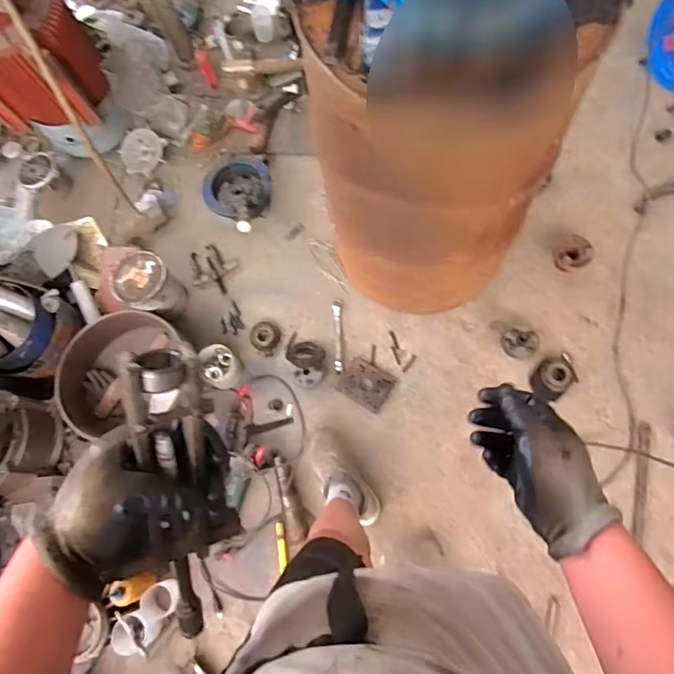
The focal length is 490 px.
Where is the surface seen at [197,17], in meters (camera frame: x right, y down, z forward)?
(-0.627, -1.437, 2.195)

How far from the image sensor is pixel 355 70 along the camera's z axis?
0.86m

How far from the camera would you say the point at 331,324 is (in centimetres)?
167.6

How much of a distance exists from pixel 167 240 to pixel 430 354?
40.83 inches

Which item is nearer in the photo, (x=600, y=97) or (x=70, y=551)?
(x=70, y=551)

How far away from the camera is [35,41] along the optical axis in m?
1.49

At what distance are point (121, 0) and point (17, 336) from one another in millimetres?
1736

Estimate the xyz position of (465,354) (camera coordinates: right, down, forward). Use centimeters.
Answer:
(42.9, 5.7, 163.2)

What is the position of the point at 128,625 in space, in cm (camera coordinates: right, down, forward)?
(-57.2, 79.3, 134.6)

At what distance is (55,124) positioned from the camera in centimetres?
185.2

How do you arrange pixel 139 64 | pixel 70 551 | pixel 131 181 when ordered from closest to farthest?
pixel 70 551, pixel 139 64, pixel 131 181

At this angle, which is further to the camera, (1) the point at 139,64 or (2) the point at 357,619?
(1) the point at 139,64

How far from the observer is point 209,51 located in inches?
81.53

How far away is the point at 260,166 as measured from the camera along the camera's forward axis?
5.745 ft

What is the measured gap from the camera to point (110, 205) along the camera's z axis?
1863 millimetres

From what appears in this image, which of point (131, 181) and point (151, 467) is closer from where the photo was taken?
point (151, 467)

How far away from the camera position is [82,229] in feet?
5.97

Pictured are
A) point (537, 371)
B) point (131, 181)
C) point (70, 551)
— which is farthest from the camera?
point (131, 181)

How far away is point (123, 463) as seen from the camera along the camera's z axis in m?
0.40

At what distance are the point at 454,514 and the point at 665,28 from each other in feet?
6.16

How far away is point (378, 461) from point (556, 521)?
3.760 feet

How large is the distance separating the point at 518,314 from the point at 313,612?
1396 mm

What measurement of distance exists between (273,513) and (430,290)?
2.659ft
